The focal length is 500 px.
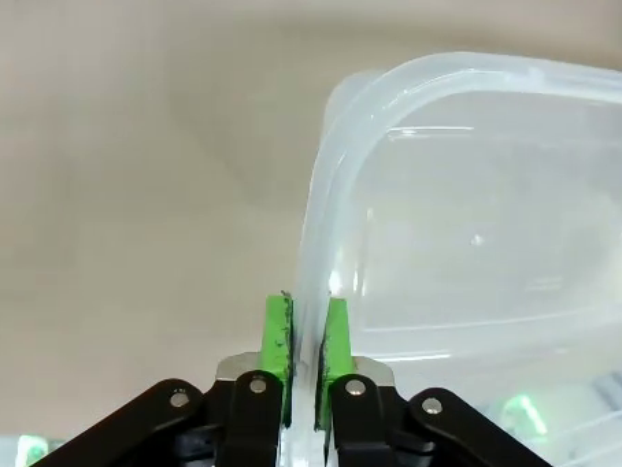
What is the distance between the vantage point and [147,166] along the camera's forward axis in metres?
0.28

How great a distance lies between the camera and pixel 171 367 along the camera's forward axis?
0.35m

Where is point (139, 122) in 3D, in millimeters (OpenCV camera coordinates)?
(-98, -63, 268)

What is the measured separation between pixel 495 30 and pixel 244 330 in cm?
27.0

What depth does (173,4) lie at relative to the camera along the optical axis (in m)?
0.24

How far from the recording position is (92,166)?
0.27 m

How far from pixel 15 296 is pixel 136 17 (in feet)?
0.65

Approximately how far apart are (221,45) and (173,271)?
14.6cm

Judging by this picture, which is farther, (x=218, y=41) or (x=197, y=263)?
(x=197, y=263)

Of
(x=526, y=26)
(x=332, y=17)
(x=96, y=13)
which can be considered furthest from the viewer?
(x=526, y=26)

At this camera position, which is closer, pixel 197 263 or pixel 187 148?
pixel 187 148

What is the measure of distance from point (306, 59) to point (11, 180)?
0.19 metres

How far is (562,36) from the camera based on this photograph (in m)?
0.31

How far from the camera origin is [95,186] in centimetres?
27.6

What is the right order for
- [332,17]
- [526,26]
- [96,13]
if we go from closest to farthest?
[96,13] < [332,17] < [526,26]

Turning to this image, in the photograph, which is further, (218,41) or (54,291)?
(54,291)

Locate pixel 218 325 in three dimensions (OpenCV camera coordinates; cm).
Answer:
(-6.4, 6.5, 34.0)

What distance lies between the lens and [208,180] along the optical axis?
0.29 meters

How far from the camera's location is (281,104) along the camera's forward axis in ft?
0.94

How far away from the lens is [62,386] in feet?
1.09

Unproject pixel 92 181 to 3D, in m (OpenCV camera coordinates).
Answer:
(-0.129, -0.030, 0.274)

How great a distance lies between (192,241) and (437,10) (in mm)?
213

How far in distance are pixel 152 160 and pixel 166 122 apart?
25mm
